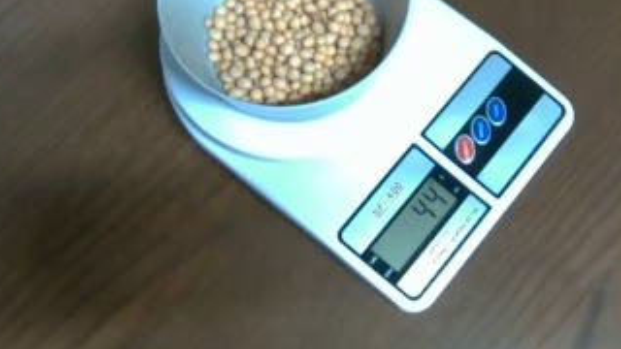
The spot at pixel (x=602, y=84) lies at roughly 37.2 centimeters from the camera.
Depth comparison of the spot at pixel (x=257, y=28) and the spot at pixel (x=4, y=101): the farther is the spot at pixel (x=4, y=101).
The camera sees the spot at pixel (x=581, y=227) at a depth of 34.5 centimeters.
The spot at pixel (x=328, y=163) sits 34.3 centimeters from the camera.
